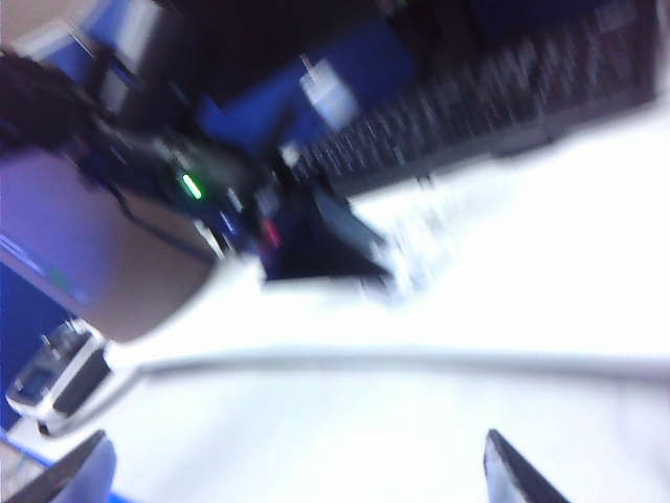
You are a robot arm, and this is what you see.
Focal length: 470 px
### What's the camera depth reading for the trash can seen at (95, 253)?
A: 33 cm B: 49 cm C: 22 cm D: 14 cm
B

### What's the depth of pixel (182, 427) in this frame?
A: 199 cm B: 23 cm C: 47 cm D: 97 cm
C

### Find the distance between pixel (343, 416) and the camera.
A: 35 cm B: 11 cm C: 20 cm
A

